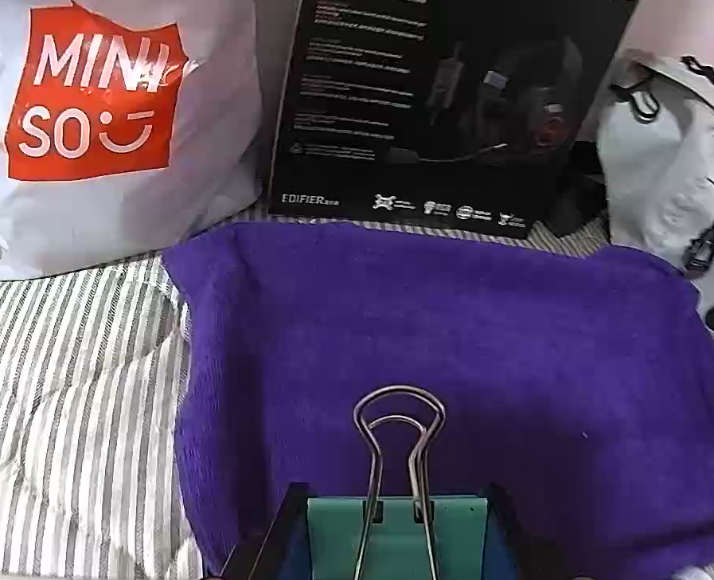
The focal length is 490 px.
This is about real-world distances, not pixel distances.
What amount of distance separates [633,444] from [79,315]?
1.075ft

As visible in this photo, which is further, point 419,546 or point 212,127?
point 212,127

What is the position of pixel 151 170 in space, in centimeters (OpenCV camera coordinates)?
(-10.3, -6.3, 22.7)

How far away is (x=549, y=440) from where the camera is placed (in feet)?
0.763

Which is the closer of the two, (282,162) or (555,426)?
(555,426)

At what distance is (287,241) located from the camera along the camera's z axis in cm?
26.9

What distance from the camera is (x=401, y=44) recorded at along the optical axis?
26.7cm

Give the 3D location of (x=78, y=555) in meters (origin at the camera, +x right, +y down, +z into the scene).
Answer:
(-0.117, 0.101, 0.154)

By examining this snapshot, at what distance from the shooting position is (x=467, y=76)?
11.23 inches

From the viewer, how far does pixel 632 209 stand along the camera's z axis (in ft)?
1.172

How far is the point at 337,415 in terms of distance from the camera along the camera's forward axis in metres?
0.223

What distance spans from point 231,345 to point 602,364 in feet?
0.749

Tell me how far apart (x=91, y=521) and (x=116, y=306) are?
0.415 ft

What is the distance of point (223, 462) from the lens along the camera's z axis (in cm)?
16.5

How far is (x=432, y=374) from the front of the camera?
0.252 meters

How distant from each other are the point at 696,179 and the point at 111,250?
0.394 meters

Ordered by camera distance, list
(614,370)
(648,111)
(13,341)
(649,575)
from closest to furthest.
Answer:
(649,575)
(13,341)
(614,370)
(648,111)
